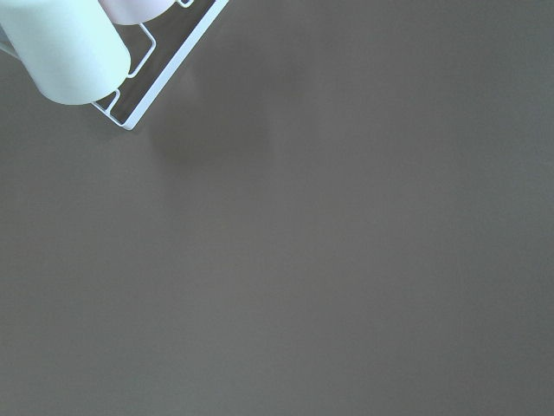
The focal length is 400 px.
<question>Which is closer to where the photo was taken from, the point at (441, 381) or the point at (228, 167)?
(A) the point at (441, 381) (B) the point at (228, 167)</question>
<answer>A</answer>
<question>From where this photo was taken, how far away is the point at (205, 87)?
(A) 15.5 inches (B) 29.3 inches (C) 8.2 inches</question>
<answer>A</answer>
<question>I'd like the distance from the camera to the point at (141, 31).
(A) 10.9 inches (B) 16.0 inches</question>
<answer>B</answer>
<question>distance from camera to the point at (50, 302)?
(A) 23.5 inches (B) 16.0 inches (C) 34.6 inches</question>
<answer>B</answer>
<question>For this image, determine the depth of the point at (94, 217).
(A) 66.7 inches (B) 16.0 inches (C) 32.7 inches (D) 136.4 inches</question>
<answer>B</answer>
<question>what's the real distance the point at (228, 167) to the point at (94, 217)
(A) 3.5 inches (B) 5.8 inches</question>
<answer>B</answer>
